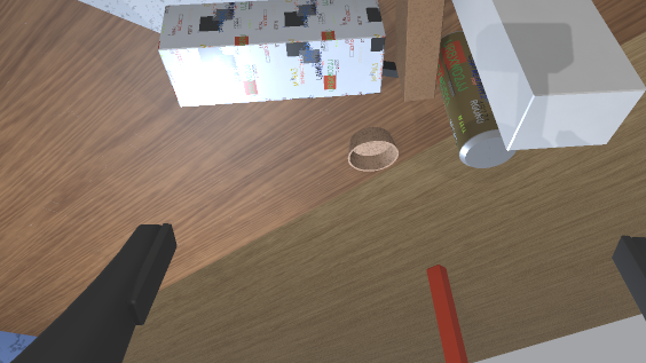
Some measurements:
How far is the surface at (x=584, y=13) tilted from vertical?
0 degrees.
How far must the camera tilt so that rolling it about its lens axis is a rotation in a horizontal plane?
57 degrees.
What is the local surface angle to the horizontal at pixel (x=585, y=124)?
0 degrees.
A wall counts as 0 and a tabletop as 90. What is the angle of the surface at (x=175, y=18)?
0 degrees.
